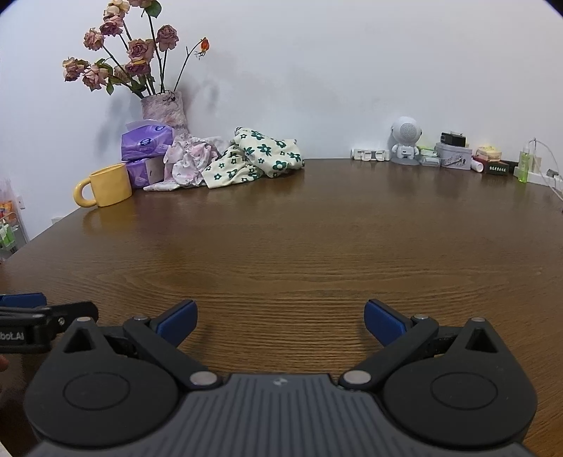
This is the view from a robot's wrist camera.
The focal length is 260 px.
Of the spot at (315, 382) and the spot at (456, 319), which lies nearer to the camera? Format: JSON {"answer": "spot at (315, 382)"}
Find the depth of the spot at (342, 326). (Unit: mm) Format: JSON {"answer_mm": 176}
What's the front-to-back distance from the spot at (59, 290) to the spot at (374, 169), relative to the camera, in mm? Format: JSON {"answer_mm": 353}
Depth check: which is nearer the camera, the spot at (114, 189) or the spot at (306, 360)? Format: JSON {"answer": "spot at (306, 360)"}
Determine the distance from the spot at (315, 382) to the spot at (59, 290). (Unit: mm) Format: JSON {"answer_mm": 317}
